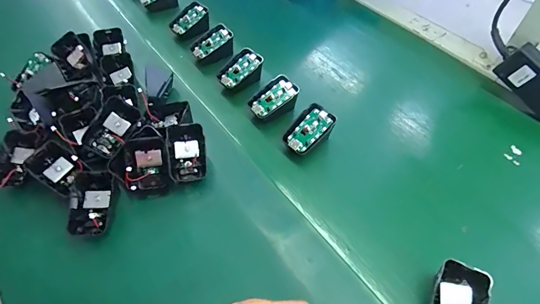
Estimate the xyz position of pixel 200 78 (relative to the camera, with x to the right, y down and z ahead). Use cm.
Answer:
(-11.3, -11.9, 55.4)

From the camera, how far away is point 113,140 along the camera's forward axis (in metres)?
0.420

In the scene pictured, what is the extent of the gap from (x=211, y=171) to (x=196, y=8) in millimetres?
325

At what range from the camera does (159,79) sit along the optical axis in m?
0.493

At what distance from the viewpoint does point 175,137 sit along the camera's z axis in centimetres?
40.8

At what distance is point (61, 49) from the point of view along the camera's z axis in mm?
485

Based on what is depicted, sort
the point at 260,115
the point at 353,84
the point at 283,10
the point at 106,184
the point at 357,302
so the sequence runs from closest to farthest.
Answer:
1. the point at 357,302
2. the point at 106,184
3. the point at 260,115
4. the point at 353,84
5. the point at 283,10

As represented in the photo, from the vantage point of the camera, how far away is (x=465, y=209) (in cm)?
58.1

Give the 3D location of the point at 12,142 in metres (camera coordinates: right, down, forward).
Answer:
(-0.311, -0.012, 0.411)

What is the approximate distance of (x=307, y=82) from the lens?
54.3 cm

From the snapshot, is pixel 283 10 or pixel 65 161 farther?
pixel 283 10

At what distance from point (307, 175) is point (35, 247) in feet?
1.124

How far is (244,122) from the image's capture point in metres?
0.487

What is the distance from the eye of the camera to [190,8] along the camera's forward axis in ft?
1.986

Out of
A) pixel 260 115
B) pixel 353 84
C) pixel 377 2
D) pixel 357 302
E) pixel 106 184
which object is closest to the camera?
pixel 357 302

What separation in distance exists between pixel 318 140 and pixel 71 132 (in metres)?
0.310

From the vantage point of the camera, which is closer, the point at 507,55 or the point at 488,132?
the point at 507,55

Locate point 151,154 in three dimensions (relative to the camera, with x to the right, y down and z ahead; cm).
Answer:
(-13.6, 0.3, 39.1)

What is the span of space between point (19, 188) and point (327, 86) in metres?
0.436

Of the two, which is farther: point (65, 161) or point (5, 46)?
point (5, 46)

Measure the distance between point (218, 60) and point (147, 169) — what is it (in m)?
0.242

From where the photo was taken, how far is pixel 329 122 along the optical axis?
1.445ft

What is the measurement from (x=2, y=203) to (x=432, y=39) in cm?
69.4
